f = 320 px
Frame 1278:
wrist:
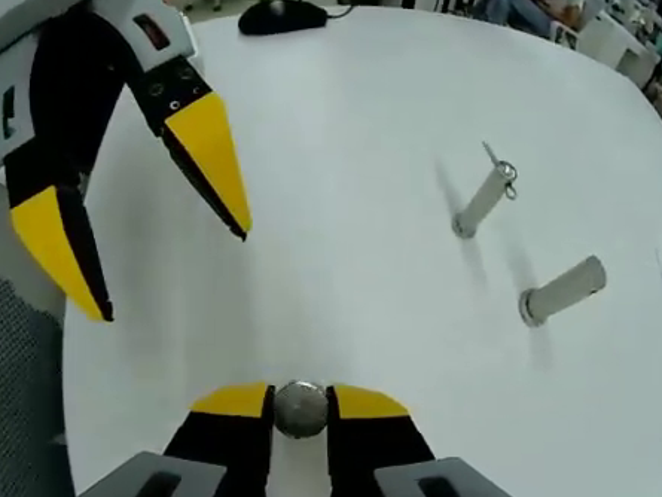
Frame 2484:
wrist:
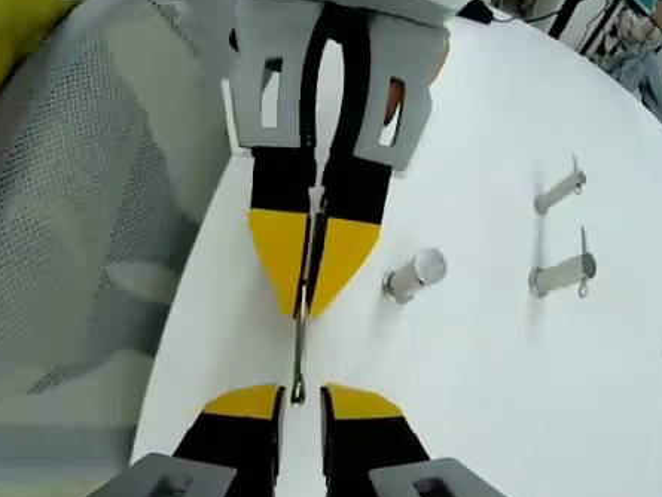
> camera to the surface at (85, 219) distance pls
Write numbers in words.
Sixteen centimetres.
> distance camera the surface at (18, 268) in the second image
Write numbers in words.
Eleven centimetres.
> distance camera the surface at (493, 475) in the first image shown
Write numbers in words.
Thirteen centimetres.
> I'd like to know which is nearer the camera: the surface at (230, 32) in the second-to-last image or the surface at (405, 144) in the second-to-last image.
The surface at (405, 144) in the second-to-last image.
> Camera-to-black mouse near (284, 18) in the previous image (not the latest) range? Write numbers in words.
Thirty centimetres.
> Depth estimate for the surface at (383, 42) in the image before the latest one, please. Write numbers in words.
Thirty-one centimetres.
